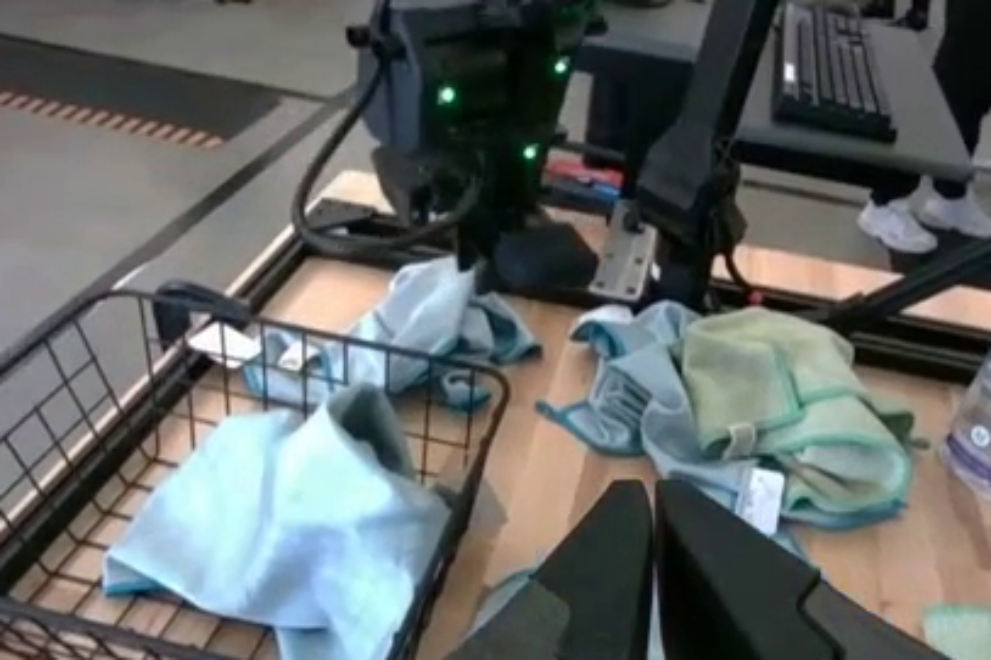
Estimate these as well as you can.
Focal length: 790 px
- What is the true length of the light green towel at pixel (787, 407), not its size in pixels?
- about 20.4 centimetres
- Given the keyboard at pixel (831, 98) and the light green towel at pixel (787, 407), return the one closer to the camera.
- the light green towel
